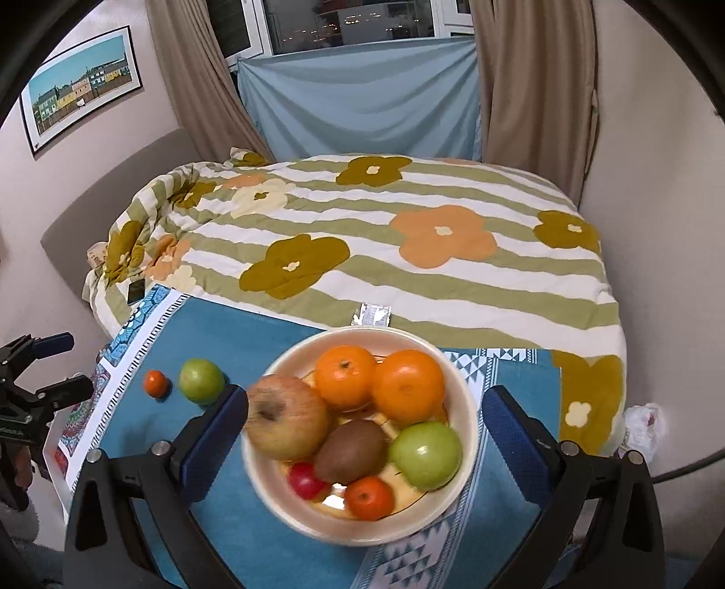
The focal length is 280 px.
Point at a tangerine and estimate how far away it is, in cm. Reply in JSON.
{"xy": [408, 385], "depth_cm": 18.9}
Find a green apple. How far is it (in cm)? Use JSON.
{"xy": [426, 451], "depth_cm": 17.4}
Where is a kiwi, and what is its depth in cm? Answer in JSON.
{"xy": [353, 452], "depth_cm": 18.2}
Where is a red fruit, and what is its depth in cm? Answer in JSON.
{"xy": [303, 481], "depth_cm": 18.6}
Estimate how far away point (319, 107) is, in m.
1.178
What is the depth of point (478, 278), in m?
0.588
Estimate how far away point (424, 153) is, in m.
1.255
